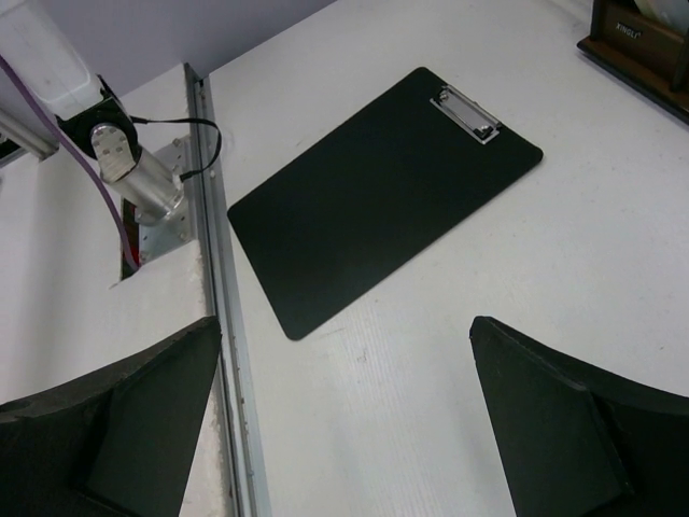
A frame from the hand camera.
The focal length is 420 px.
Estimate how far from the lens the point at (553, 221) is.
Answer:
roughly 14.8 inches
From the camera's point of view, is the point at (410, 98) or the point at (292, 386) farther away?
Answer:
the point at (410, 98)
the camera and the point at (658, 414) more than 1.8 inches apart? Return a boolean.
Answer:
true
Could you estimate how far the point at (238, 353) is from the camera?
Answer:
roughly 17.1 inches
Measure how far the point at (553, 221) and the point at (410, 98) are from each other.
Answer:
roughly 9.2 inches
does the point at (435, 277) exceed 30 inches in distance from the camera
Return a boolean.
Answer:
false
